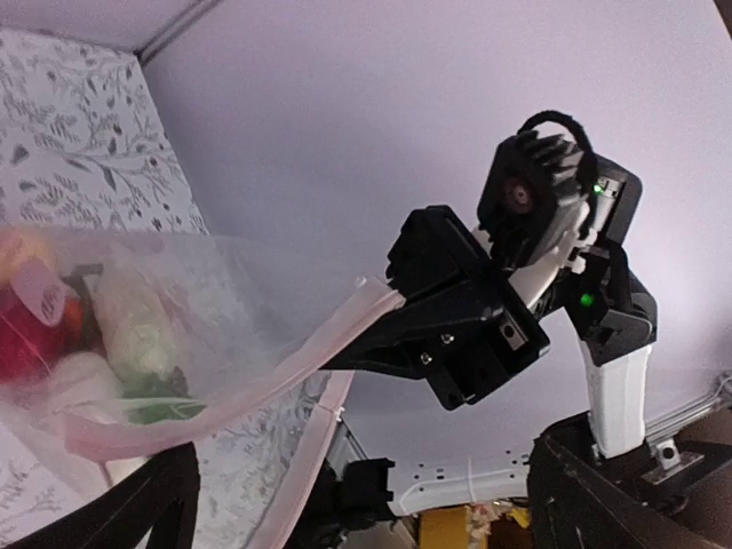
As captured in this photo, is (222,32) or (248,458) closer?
(248,458)

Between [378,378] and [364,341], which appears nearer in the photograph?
[364,341]

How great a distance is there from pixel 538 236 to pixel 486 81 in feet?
1.468

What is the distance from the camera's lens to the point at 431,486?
0.413 metres

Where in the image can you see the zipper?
[249,396]

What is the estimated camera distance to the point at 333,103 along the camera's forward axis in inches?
21.29

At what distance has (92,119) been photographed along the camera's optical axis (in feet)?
1.317

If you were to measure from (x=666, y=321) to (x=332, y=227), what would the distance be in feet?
1.931

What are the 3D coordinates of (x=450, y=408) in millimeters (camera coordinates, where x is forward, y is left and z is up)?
(202, -48, -77)

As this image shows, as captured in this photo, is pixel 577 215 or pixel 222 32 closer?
pixel 577 215

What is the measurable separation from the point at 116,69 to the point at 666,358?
1.039m

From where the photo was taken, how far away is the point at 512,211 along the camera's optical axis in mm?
146

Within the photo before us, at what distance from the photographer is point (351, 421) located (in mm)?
698

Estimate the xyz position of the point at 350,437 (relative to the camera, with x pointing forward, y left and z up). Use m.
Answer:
(0.694, 0.022, -0.318)

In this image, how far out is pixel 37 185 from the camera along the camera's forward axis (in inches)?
11.97

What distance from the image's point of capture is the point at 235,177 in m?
0.602

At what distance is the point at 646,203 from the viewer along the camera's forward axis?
48.2cm

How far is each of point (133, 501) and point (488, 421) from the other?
0.677 m
